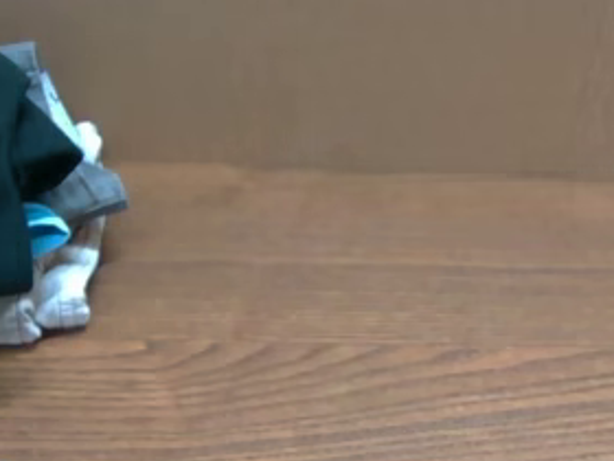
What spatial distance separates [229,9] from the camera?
1.829ft

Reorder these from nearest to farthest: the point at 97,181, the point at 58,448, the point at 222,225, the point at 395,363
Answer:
the point at 58,448
the point at 395,363
the point at 97,181
the point at 222,225

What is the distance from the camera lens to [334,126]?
603 millimetres

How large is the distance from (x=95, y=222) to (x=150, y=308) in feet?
0.258

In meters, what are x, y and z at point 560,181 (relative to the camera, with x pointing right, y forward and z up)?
(0.223, 0.610, 0.043)

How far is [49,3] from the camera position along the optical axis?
560 mm

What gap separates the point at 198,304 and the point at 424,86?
27.2 centimetres

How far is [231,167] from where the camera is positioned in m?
0.614

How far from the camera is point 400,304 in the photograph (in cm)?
43.9

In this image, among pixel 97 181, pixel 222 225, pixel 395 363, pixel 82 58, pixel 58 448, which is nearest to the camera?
pixel 58 448

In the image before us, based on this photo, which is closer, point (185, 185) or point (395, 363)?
point (395, 363)

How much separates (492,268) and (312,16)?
0.787ft

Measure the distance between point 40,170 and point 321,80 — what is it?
27.7cm

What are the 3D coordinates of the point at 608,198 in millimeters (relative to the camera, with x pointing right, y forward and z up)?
(254, 581, 27)

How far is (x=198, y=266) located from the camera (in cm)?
47.4

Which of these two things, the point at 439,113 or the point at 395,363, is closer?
the point at 395,363

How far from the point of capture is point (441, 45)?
1.854ft

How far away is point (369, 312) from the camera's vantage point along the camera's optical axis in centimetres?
43.1

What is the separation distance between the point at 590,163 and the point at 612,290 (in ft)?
0.631

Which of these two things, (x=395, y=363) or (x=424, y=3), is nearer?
(x=395, y=363)

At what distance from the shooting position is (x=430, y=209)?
556mm

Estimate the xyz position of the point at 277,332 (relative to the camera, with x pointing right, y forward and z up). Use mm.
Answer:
(-16, 412, -59)
